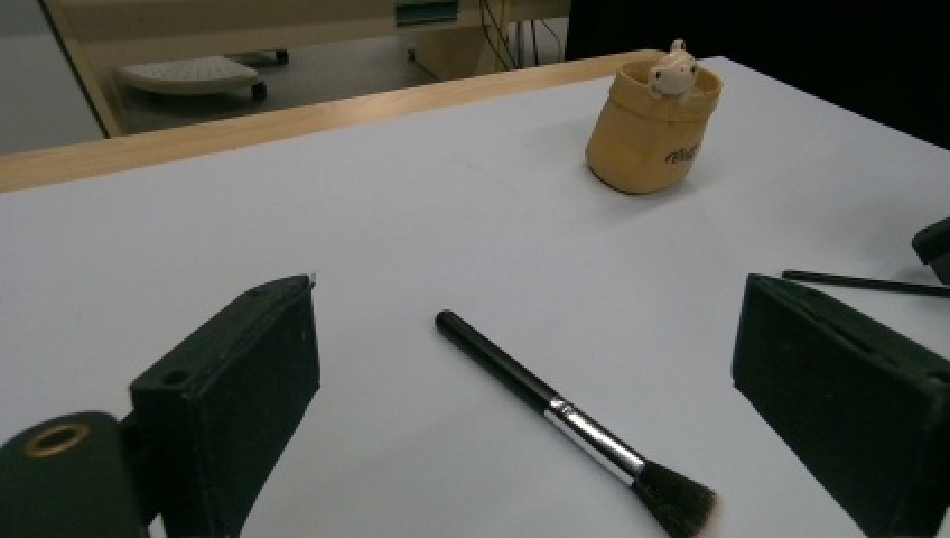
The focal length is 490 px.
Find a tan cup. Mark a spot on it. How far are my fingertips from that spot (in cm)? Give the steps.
Where the fingertips would meet: at (517, 300), depth: about 11.4 cm
Tan cup: at (644, 142), depth: about 33.7 cm
Forward = object depth - fingertip depth = 33.7 - 11.4 = 22.3 cm
Right of the fingertips: about 10.7 cm
Down from the fingertips: about -9.5 cm
Distance = sqrt(forward^2 + right^2 + down^2) = sqrt(22.3^2 + 10.7^2 + (-9.5)^2) = 26.5 cm
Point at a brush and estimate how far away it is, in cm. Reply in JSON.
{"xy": [677, 498], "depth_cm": 18.6}
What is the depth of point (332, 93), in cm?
183.0
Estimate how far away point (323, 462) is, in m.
0.197
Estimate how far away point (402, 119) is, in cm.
42.6
